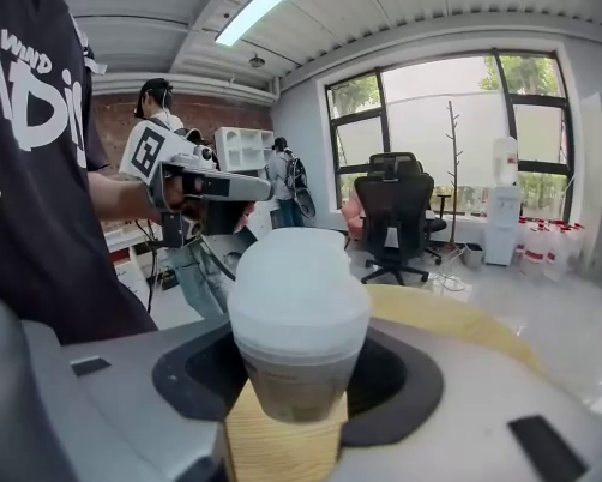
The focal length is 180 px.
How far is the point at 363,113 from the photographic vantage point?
2378 mm

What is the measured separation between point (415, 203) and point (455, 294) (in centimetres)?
97.4

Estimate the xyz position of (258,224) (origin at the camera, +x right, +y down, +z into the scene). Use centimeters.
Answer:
(-61.3, -23.0, 255.0)

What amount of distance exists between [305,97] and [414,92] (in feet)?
5.858

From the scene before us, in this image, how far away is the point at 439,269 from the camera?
1681 millimetres

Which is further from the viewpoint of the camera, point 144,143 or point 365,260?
point 365,260

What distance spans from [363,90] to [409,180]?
7.774ft

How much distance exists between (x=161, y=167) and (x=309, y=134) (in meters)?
3.222

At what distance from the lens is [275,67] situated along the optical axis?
2.256 m

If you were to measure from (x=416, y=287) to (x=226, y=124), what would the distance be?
11.357ft

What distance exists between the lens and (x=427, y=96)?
173.1 centimetres

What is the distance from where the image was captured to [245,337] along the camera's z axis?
78 millimetres

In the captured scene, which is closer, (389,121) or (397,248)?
(397,248)

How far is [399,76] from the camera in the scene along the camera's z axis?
1820 mm

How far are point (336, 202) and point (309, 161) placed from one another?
0.881m

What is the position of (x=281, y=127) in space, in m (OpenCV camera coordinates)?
(-0.383, -2.220, 3.135)

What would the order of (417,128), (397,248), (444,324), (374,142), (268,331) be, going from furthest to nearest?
(374,142), (417,128), (397,248), (444,324), (268,331)

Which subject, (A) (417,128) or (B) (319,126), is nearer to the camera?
(A) (417,128)

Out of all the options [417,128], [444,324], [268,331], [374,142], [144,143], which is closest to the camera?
[268,331]

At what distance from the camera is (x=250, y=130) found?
2.602 metres

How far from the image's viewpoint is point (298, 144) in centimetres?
305.3

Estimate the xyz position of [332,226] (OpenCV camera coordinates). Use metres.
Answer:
(0.572, -0.266, 3.204)

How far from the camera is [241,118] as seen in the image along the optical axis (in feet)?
8.851
